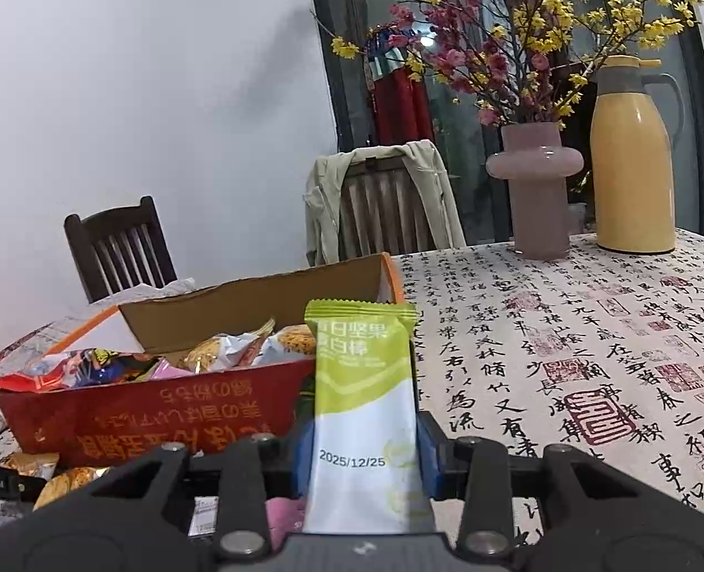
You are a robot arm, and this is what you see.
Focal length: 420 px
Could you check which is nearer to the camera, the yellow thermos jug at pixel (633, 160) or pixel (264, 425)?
Pixel (264, 425) is nearer.

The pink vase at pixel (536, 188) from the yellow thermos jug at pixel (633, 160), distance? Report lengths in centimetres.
Close to 16.5 centimetres.

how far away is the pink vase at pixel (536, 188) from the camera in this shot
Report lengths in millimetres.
It's 536 millimetres away.

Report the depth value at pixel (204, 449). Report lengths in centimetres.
Close to 22.7 centimetres.

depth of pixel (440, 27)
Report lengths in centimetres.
It's about 51.0 centimetres away.

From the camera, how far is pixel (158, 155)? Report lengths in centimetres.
I'd estimate 135.0 centimetres.

